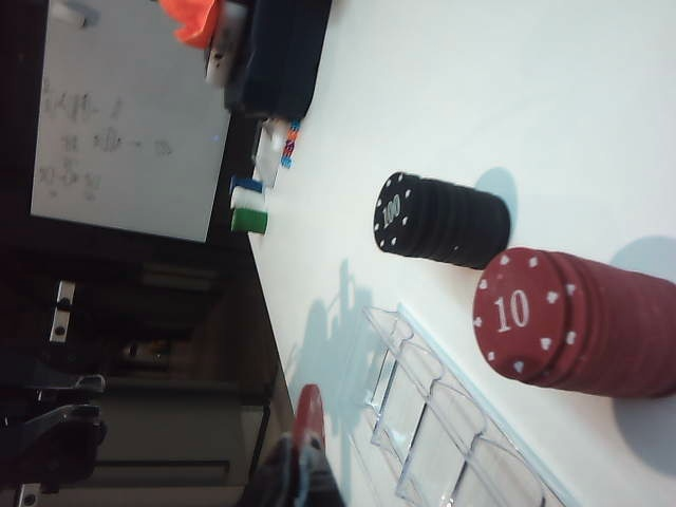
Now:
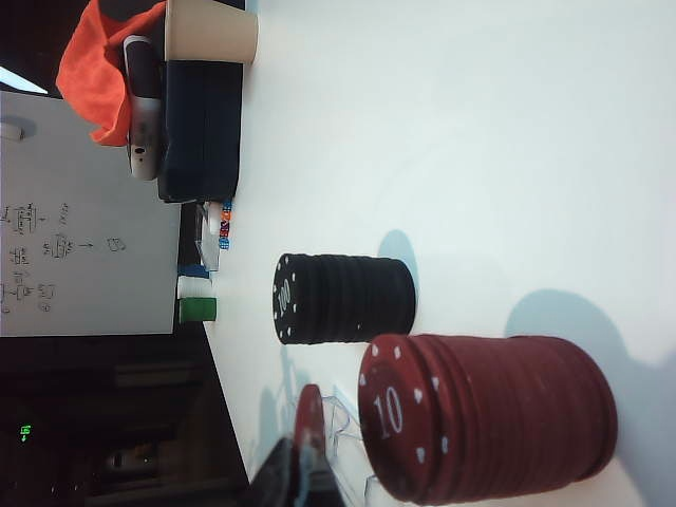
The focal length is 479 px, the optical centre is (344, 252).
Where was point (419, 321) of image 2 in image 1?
hidden
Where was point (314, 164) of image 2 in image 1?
[410, 94]
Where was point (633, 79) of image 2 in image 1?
out of view
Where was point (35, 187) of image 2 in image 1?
[92, 77]
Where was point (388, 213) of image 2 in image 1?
[493, 151]
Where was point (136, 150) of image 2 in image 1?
[215, 55]
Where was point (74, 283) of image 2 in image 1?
[119, 179]
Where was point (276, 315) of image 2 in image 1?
[377, 226]
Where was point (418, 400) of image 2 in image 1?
[552, 301]
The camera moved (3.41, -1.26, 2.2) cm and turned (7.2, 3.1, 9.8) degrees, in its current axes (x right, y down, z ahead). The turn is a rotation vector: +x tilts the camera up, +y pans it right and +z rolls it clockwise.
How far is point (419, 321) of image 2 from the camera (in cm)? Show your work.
Match in image 1: hidden, so can't triangulate
Estimated depth ≈ 20.2 cm
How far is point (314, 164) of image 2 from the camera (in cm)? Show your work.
Match in image 1: (410, 94)
Lens distortion: small
With the camera's turn undone = (410, 94) rotated by (-7.2, -3.1, -9.8) degrees = (360, 152)
Parallax in x = 360 − 314 = 46 px
Pixels from centre = 360 − 344 = 16 px
Depth = (focal length × move right − pixels from centre × move ahead) ÷ parallax = (479 × 3.41 − 16 × 2.2) ÷ 46 = (1633.39 − 35.2) ÷ 46 = 1598.19 ÷ 46 = 34.7 cm
